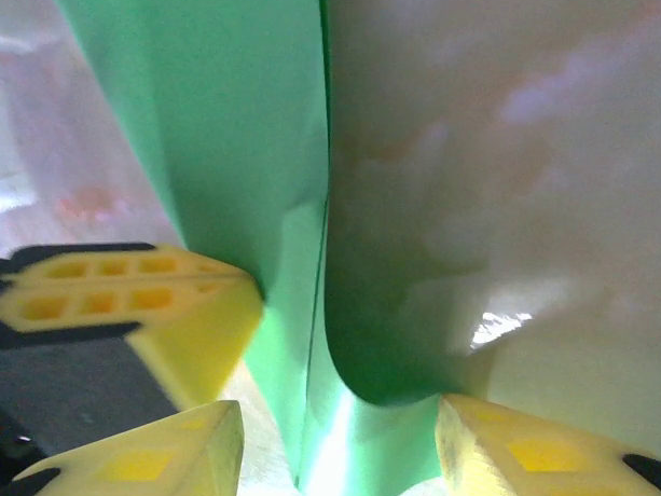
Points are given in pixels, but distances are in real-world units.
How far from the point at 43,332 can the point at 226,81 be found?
0.072 meters

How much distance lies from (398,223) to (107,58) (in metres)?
0.108

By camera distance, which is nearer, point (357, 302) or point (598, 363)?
point (598, 363)

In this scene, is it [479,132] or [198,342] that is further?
[198,342]

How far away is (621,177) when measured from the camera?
0.200 ft

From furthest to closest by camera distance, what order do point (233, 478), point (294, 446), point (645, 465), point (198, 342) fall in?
point (294, 446)
point (198, 342)
point (233, 478)
point (645, 465)

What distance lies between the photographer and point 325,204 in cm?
9.9

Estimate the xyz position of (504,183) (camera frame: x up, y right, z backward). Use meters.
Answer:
(0.011, 0.030, -0.072)

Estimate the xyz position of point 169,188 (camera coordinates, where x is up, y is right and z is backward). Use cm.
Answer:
(2.0, -5.3, -13.8)

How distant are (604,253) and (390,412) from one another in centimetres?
6.3

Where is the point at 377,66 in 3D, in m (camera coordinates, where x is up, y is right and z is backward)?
(0.033, 0.009, -0.077)

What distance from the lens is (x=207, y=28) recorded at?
9.9 cm

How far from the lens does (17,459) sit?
103 millimetres

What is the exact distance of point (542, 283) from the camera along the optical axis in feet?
0.244

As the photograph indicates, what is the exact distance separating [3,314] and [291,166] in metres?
0.076

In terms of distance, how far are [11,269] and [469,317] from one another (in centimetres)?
12.2

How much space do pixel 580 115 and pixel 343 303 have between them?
6.7 centimetres

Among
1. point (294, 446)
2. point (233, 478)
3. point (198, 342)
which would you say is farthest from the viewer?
point (294, 446)

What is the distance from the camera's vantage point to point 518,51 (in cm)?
6.3

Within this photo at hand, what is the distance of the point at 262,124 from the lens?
101 millimetres

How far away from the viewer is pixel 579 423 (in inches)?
3.17

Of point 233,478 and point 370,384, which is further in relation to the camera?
point 370,384

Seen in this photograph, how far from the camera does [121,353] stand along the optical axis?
94 millimetres
